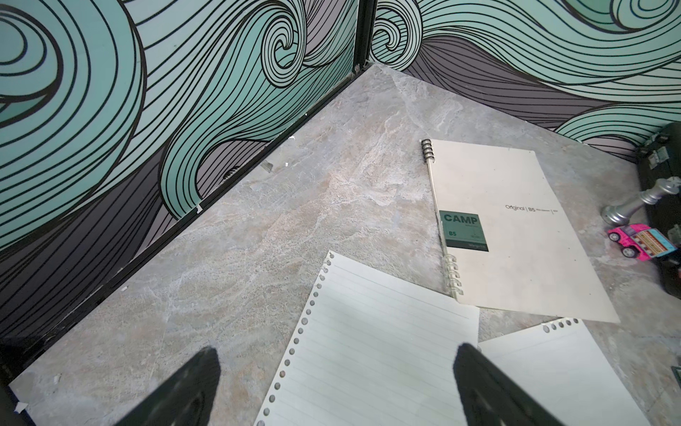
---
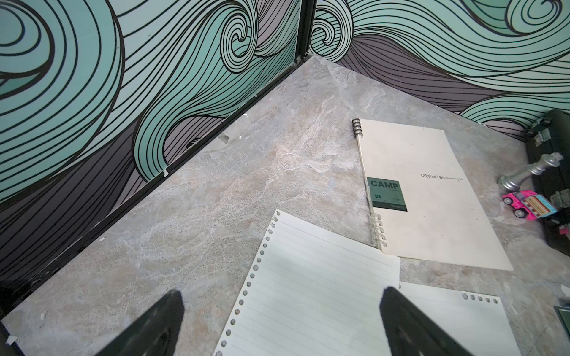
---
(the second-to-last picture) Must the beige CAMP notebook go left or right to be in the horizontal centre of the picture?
Left.
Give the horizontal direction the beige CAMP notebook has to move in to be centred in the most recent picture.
Left.
